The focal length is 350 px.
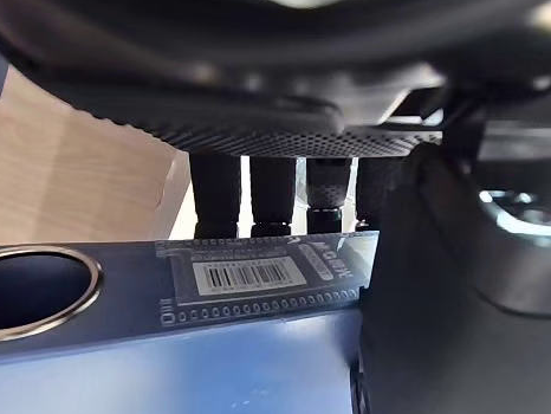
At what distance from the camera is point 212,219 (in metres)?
0.133

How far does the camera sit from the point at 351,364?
0.085 m

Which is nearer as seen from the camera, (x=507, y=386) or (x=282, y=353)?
(x=507, y=386)

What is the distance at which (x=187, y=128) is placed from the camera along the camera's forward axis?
0.221ft

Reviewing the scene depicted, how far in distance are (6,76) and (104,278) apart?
63.7cm

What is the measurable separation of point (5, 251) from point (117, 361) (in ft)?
0.124

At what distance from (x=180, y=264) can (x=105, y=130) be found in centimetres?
58.6

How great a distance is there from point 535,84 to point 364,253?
0.060 metres

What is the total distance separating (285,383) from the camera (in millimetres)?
84

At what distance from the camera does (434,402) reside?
5.4cm

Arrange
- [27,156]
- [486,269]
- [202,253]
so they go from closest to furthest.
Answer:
[486,269], [202,253], [27,156]

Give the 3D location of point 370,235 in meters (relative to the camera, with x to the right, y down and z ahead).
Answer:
(0.029, 0.009, 0.104)

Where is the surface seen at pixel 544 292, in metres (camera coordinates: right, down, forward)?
(0.034, 0.011, 0.042)

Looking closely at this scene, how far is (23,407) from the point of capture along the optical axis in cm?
6.9

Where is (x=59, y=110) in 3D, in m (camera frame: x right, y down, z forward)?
(-0.334, -0.148, 0.585)

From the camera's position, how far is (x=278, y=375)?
0.269ft

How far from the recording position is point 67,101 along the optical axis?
0.060m

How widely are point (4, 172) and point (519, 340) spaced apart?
28.51 inches

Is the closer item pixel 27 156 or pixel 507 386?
pixel 507 386

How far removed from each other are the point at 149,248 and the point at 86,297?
0.065 ft

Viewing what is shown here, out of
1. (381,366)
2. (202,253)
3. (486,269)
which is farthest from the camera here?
(202,253)

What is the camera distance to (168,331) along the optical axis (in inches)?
2.77

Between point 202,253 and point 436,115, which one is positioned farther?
point 202,253
